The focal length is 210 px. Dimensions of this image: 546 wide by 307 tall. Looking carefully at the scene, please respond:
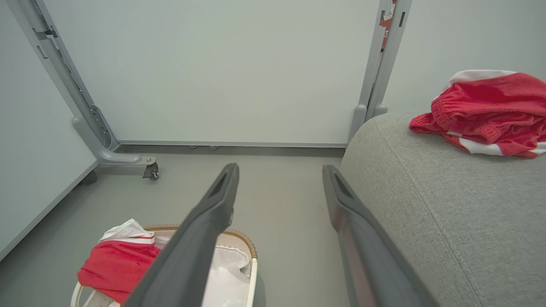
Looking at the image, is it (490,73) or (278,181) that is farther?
(278,181)

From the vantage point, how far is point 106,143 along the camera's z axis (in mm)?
838

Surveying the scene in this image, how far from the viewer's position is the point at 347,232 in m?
0.078

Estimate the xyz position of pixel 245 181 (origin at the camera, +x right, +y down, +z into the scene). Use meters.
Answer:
(-0.101, 0.105, 0.765)

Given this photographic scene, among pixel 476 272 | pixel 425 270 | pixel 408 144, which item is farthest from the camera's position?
pixel 408 144

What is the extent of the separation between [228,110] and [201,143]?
0.640 feet

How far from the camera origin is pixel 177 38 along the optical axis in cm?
62.3

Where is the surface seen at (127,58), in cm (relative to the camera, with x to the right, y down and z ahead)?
(-47.1, -30.8, 66.4)

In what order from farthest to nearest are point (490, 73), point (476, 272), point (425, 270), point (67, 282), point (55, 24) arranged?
point (55, 24)
point (67, 282)
point (490, 73)
point (425, 270)
point (476, 272)

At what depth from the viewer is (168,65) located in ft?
2.200

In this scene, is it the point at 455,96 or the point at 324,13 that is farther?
the point at 324,13

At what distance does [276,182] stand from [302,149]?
22.5cm

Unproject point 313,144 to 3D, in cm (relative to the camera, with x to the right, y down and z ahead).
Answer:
(15.9, -3.3, 81.7)

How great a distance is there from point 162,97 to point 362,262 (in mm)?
831

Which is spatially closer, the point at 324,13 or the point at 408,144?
the point at 408,144

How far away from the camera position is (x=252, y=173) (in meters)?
0.802

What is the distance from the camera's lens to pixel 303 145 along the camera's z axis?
0.823 metres

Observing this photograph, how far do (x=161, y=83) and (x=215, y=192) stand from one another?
75.7cm

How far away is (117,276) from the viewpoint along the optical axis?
361 mm

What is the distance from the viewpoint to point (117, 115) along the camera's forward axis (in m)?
0.795

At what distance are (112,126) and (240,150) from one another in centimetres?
52.3

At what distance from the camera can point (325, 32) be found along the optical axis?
590 millimetres

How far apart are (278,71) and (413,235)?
22.34 inches
